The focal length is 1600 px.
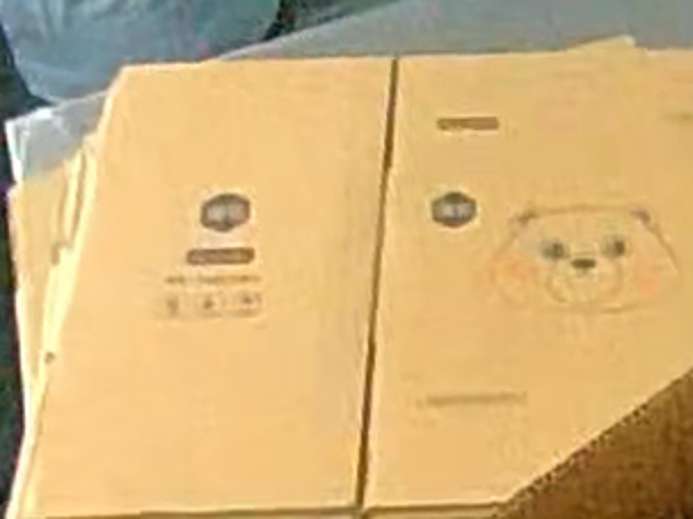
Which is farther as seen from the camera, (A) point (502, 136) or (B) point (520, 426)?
(A) point (502, 136)

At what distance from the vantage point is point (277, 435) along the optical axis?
784mm

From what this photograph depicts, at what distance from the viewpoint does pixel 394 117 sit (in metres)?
0.899

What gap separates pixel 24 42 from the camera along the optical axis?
2.333m

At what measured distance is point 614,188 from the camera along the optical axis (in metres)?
0.848

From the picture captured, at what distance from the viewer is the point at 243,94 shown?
93.6cm

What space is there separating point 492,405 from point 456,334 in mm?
49

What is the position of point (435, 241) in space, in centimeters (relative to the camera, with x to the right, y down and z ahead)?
(4.7, -1.0, 84.9)

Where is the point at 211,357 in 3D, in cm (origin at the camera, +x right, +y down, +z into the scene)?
(-6.5, 4.8, 82.5)

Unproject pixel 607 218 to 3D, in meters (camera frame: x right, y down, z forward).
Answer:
(0.137, -0.021, 0.838)

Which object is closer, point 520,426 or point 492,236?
point 520,426

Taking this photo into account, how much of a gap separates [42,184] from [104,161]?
0.093 metres

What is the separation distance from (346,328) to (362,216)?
0.236ft

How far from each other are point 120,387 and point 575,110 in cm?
28.2

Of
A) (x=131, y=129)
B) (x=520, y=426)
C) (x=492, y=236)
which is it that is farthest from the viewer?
(x=131, y=129)

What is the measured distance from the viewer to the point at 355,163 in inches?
34.91

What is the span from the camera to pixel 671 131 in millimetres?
870

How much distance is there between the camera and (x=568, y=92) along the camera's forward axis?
2.930 ft

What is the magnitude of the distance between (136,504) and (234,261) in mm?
144

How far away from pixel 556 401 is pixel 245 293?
0.576 ft

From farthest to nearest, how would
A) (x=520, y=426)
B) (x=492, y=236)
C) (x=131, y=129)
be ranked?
1. (x=131, y=129)
2. (x=492, y=236)
3. (x=520, y=426)

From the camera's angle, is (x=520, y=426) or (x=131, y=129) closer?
(x=520, y=426)

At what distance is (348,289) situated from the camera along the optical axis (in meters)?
0.840
